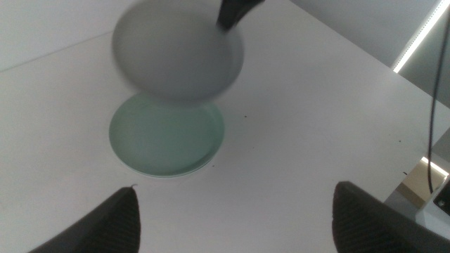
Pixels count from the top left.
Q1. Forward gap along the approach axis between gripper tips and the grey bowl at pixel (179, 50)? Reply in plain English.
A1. The grey bowl at pixel (179, 50): 325 mm.

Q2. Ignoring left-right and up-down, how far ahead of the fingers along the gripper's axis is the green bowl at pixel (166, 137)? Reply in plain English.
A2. Still 387 mm.

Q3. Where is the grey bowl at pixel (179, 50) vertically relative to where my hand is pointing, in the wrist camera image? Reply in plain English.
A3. Moving 10 mm up aligns it.

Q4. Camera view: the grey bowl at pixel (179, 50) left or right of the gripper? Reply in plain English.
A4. Confirmed: left.

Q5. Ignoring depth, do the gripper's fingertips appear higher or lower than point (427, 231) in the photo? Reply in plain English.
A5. In the photo, the gripper's fingertips appear higher than point (427, 231).

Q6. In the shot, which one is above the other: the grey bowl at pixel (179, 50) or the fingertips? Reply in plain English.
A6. In the shot, the grey bowl at pixel (179, 50) is above the fingertips.

